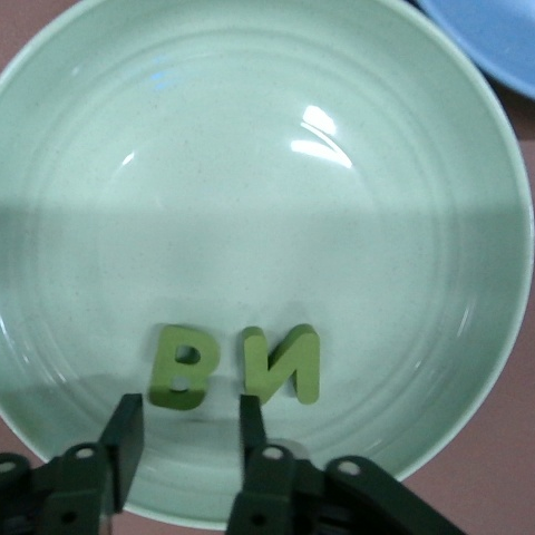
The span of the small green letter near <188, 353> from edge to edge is 2.2 cm.
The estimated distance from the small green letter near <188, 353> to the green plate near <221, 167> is 7.4 cm.
